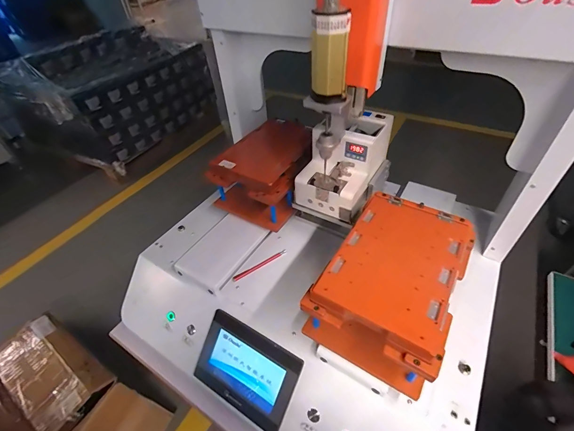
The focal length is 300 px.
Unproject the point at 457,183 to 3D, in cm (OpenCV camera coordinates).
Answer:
(142.8, -27.1, 249.1)

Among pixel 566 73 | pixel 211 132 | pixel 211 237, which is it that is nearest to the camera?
pixel 566 73

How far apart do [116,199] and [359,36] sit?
6.412 feet

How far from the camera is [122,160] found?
2028 millimetres

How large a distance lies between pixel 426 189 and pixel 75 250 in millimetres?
1827

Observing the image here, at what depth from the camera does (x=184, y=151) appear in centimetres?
232.2

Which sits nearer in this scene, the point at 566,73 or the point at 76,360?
the point at 566,73

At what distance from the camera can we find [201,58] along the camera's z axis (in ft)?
8.09

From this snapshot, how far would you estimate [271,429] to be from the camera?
0.52m

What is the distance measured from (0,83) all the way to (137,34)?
0.99 meters

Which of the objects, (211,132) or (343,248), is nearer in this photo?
(343,248)

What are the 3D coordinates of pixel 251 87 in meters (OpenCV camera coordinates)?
(-0.090, -0.324, 0.753)

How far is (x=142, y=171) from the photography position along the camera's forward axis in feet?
7.05

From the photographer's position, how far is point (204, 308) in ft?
1.99

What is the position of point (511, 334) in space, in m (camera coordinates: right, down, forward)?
(1.118, 0.591, 1.476)

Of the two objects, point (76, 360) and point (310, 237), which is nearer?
point (310, 237)

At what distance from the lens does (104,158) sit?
201.3cm

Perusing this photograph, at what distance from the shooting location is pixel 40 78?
1.93 meters

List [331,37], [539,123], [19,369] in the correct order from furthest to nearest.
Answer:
[19,369], [539,123], [331,37]

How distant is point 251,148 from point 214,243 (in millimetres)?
236

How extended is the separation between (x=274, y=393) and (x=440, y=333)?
12.44 inches

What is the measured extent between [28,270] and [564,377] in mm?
2085

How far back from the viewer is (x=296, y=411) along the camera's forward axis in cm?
51.2
